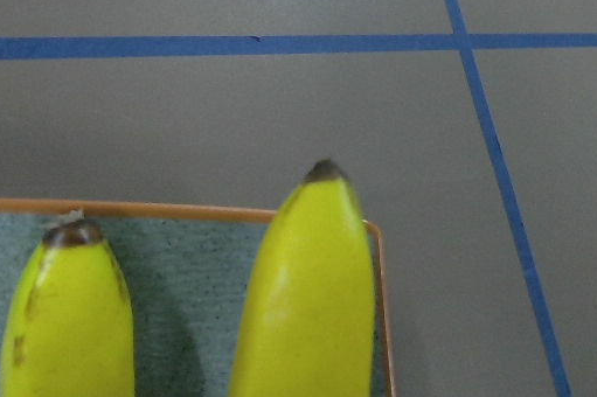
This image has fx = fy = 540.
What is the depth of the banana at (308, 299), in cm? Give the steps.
Actual size ≈ 3.1 cm
Edges: (247, 296), (374, 303)
Size in the image = √((374 - 247)² + (303 - 296)²) = 127 px
Depth = focal length × actual size / size in the image = 540 × 3.1 / 127 = 13.2 cm
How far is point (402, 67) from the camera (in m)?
0.307
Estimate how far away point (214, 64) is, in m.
0.265
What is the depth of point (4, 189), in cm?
21.6
